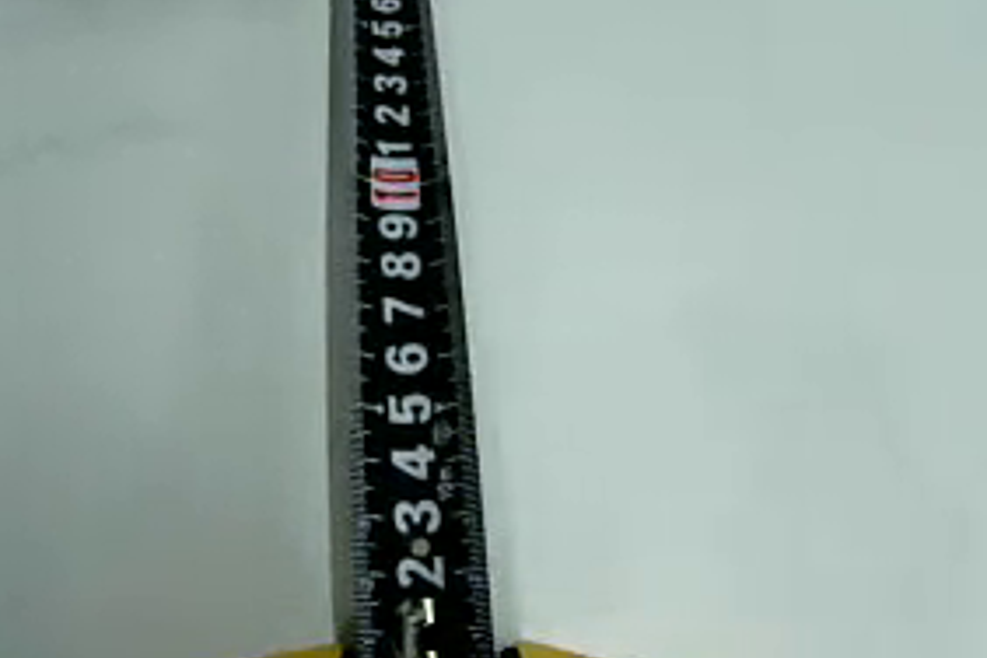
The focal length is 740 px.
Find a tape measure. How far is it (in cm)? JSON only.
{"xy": [414, 614], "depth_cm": 11.0}
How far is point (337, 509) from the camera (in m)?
0.139
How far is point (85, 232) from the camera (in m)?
0.167
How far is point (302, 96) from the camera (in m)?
0.186
